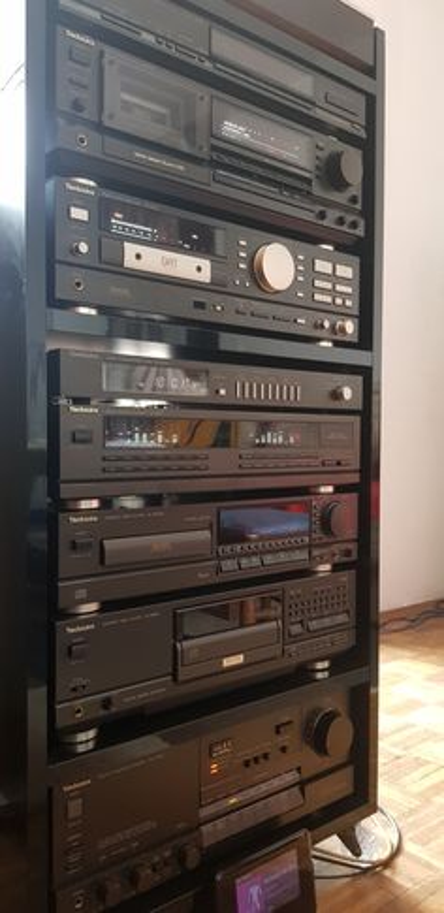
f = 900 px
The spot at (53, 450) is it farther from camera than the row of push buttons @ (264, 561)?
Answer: No.
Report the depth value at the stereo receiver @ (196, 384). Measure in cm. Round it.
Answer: Approx. 107 cm.
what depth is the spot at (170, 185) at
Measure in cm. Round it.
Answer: Approx. 105 cm.
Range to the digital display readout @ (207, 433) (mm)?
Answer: Approx. 1084 mm.
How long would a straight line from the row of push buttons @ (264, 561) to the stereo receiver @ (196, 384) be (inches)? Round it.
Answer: Approx. 10 in.
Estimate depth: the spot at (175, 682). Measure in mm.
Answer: Approx. 1059 mm.
